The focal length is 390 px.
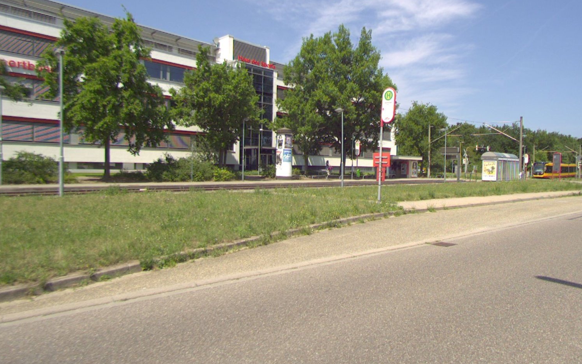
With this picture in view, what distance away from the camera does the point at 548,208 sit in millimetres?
15077

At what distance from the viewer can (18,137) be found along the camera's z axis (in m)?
30.8

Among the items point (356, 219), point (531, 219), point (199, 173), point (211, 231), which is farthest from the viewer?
point (199, 173)

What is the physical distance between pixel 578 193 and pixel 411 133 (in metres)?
29.6

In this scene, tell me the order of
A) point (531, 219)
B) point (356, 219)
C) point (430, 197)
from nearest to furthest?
1. point (356, 219)
2. point (531, 219)
3. point (430, 197)

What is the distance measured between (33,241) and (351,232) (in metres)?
6.12

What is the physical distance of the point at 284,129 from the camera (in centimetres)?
3276

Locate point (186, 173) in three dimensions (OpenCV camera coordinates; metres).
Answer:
(-7.13, -0.58, 27.07)

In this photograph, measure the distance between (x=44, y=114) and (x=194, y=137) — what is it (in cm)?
1299

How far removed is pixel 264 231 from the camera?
763cm

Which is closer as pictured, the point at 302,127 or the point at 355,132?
the point at 302,127

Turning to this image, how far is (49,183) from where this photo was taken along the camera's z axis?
21374 millimetres

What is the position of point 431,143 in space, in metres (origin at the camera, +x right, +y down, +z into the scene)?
(19.50, -5.10, 51.95)

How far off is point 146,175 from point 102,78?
630 centimetres

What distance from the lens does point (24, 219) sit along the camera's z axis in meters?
8.10

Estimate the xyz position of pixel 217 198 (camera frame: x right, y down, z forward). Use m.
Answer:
(-2.29, 0.49, 12.39)

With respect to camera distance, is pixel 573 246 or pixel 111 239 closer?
pixel 111 239

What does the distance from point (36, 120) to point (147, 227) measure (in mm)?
29576

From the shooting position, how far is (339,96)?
3668cm

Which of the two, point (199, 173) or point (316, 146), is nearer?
point (199, 173)

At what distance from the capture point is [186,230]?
7515 mm

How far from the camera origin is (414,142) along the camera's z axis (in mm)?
50770

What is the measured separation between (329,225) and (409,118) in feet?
150
